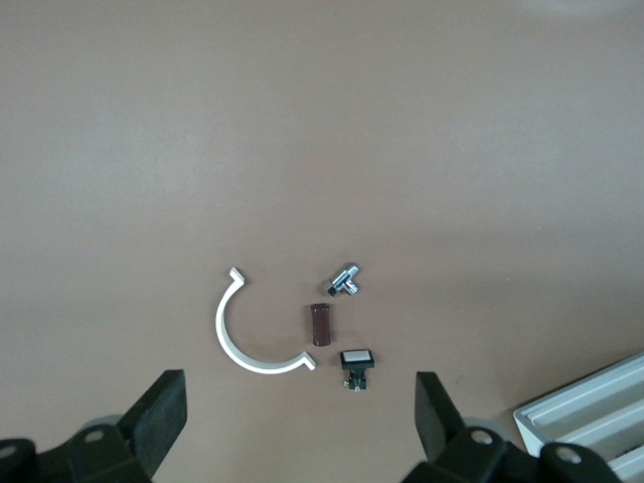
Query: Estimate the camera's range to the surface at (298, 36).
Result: It's about 559 mm away.
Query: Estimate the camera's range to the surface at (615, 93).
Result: It's about 598 mm away.
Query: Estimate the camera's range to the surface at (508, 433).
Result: It's about 666 mm away.
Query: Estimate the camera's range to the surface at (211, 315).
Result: It's about 608 mm away.
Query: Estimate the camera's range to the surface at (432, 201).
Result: It's about 604 mm away.
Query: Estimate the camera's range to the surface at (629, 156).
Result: It's about 613 mm away.
